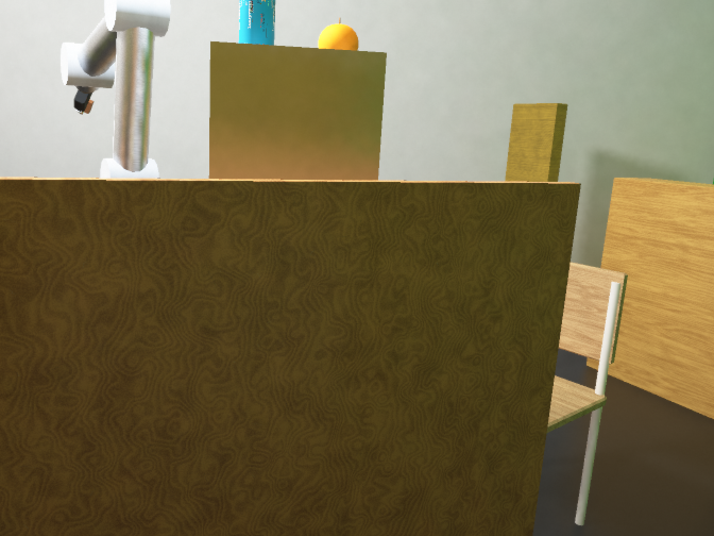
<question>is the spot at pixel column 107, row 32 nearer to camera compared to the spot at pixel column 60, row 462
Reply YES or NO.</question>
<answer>NO</answer>
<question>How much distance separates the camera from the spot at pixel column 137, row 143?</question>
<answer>approx. 1.24 m</answer>
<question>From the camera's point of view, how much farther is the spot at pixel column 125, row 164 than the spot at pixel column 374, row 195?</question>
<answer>approx. 0.60 m</answer>
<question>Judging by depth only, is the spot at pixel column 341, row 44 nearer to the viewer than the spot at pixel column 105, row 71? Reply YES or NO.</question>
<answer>YES</answer>
